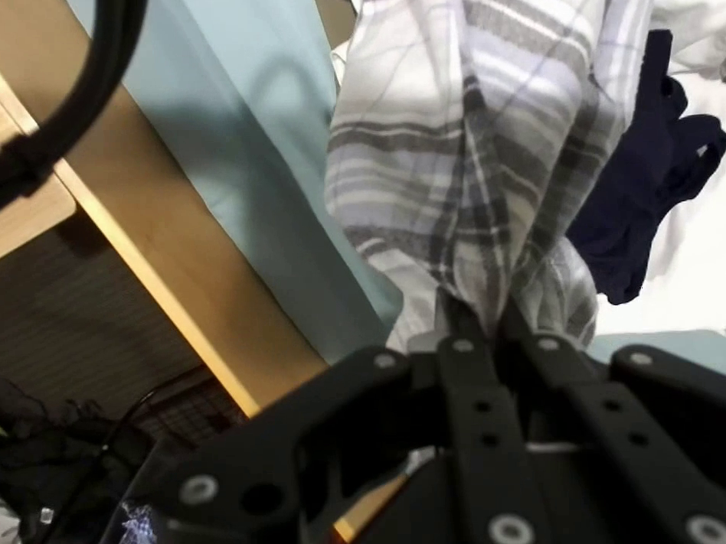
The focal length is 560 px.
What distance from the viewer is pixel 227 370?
528 millimetres

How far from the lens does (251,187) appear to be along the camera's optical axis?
23.38 inches

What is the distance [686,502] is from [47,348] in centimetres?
206.9

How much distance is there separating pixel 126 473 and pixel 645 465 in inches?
84.10

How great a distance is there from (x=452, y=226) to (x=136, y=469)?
6.735 ft

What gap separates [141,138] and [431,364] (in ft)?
1.67

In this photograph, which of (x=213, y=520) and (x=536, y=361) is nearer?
(x=213, y=520)

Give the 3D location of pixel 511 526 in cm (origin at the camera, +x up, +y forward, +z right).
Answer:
(-3.2, 7.0, 1.9)

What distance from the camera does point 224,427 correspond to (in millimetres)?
1842

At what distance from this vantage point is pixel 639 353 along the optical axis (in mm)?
124

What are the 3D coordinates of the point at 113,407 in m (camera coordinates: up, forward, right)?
(-0.456, 1.909, -0.836)

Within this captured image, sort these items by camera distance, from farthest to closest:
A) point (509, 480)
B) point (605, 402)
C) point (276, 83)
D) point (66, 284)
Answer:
point (66, 284) > point (276, 83) > point (605, 402) > point (509, 480)

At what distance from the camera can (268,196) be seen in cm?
59.9

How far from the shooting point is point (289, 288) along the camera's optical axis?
63.5cm

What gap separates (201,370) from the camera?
1773 mm

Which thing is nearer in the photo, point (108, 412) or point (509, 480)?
point (509, 480)

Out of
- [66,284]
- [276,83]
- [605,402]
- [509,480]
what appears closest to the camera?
[509,480]

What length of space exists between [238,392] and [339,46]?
0.34 m

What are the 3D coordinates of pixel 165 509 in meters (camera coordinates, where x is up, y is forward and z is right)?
(-0.034, 0.082, -0.028)

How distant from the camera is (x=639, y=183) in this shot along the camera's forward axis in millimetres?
459

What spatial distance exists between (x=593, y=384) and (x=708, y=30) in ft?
1.46

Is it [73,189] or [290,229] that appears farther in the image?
[290,229]

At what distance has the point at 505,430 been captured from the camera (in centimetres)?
9.3
